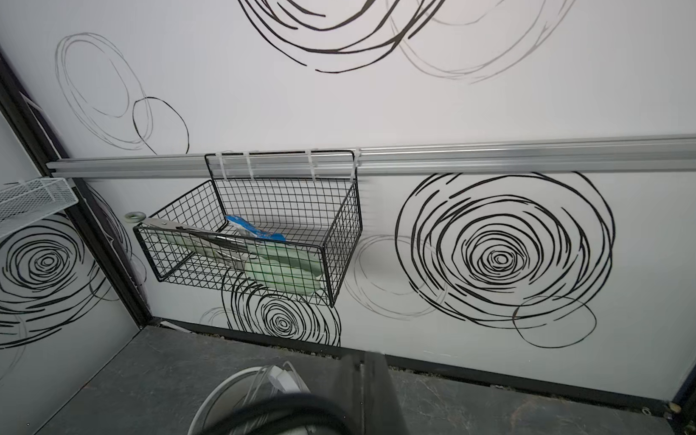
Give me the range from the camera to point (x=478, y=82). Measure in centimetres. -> about 34 cm
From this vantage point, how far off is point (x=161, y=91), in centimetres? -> about 49 cm
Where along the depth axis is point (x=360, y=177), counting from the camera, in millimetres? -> about 463 mm
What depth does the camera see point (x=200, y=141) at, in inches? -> about 21 in
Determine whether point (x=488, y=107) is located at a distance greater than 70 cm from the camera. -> no
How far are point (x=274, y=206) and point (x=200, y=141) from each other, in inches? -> about 7 in
